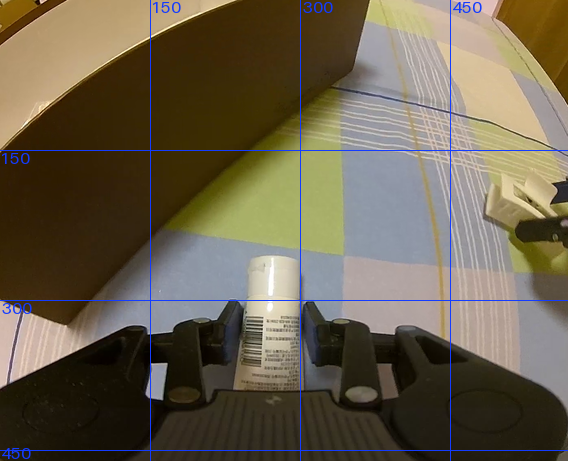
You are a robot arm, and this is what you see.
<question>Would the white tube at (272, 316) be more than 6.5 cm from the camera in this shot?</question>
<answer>Yes.</answer>
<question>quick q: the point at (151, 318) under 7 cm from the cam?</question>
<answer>No.</answer>
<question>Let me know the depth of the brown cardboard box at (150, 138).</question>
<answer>The depth is 13.2 cm.</answer>
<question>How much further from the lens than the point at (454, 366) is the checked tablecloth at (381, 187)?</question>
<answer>15.0 cm, approximately.</answer>
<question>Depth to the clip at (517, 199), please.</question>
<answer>It's about 17.5 cm away.</answer>
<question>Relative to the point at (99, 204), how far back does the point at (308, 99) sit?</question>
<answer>11.8 cm.</answer>
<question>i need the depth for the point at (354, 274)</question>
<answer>Maybe 18.3 cm.</answer>
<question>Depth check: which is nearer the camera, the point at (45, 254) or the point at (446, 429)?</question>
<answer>The point at (446, 429) is in front.</answer>
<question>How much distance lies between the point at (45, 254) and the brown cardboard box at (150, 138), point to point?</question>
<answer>7.8 cm or so.</answer>
